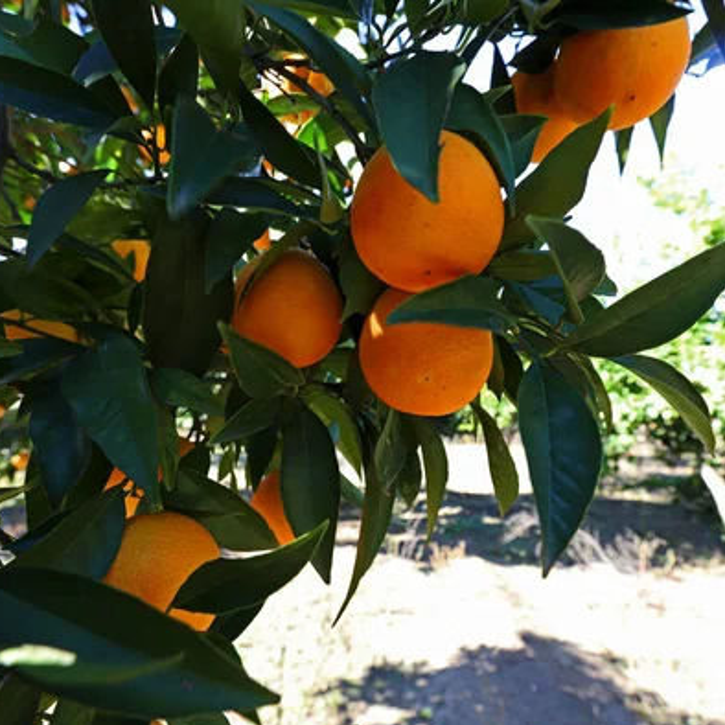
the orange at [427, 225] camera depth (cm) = 41.7
